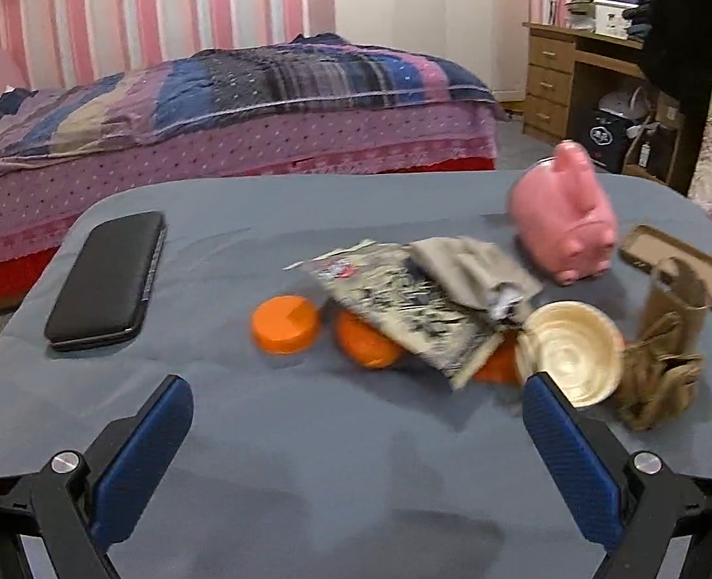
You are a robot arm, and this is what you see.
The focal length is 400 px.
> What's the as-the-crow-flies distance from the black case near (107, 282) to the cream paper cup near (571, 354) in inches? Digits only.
12.3
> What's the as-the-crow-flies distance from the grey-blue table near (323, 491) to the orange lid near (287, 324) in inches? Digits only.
4.0
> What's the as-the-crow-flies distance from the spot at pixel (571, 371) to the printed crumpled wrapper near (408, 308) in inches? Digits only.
3.9
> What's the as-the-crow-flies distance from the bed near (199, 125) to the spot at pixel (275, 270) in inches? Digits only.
31.9
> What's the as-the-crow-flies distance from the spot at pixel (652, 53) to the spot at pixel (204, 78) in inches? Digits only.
71.1
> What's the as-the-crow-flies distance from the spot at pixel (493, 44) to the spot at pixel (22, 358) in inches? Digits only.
123.0
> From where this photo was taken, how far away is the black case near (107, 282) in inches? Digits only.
10.3
